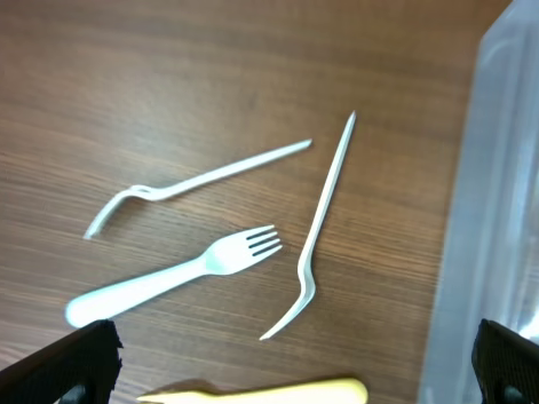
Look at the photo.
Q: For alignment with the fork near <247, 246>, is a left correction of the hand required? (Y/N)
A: Y
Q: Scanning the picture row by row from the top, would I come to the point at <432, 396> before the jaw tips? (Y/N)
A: N
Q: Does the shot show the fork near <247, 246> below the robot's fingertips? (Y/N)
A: N
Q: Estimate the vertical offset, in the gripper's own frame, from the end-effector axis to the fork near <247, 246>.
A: down by 68 mm
